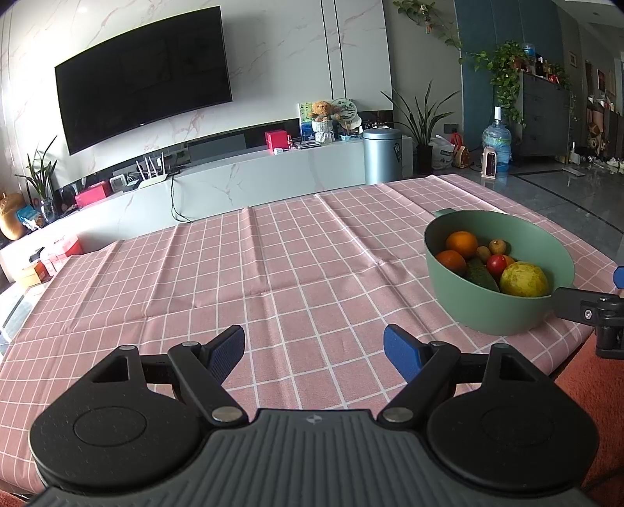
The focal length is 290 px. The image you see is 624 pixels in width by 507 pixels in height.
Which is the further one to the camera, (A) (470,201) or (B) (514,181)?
(B) (514,181)

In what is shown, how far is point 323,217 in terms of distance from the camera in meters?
0.577

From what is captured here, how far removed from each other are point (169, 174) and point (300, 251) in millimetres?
1560

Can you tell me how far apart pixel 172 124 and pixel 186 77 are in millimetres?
336

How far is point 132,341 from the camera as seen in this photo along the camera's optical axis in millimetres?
323

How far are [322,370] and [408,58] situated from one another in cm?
237.7

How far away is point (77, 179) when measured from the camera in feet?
5.023

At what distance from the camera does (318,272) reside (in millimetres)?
414

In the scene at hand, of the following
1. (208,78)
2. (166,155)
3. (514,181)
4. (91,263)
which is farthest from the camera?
(514,181)

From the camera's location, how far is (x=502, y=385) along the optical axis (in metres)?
0.063

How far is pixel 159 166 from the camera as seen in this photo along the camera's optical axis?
1.657 m

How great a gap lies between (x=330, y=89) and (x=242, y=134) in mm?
694

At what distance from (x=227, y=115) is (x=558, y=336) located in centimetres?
197.9

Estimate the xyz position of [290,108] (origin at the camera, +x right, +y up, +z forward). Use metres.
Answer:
(-0.157, 1.040, 1.784)

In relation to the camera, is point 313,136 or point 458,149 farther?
point 458,149

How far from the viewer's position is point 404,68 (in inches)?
71.40

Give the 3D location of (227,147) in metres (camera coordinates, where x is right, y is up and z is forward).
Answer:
(-0.593, 0.778, 1.828)

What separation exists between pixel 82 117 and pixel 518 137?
3542mm

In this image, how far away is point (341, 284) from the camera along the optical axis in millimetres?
388

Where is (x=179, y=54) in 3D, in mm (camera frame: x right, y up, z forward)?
(-816, 1264, 1300)

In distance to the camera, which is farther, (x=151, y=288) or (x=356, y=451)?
(x=151, y=288)

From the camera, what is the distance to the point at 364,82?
1809 mm

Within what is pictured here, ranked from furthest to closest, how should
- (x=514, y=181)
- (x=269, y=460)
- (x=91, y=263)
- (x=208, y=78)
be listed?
(x=514, y=181), (x=208, y=78), (x=91, y=263), (x=269, y=460)
